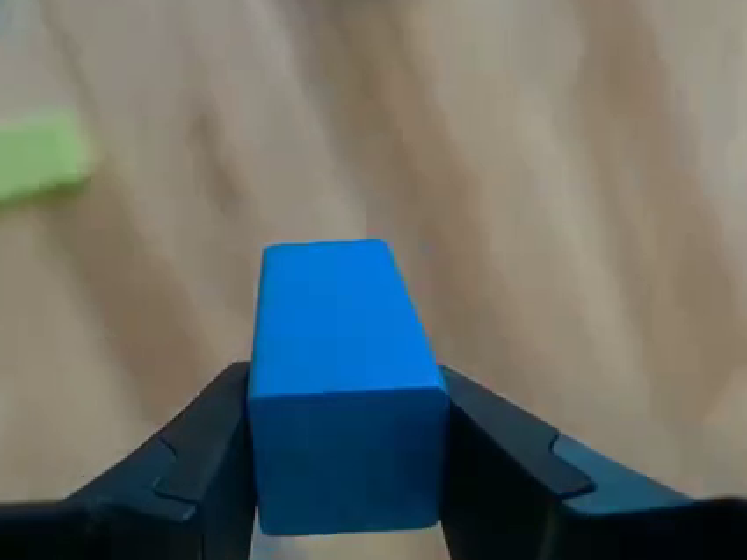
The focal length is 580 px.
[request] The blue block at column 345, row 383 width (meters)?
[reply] About 0.028m.
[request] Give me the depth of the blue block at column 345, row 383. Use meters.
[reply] The camera is 0.082m from the blue block at column 345, row 383.
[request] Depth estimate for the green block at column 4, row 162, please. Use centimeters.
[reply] I'd estimate 23.7cm.
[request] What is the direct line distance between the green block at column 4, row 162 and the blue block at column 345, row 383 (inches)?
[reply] Roughly 8.3in in a straight line.
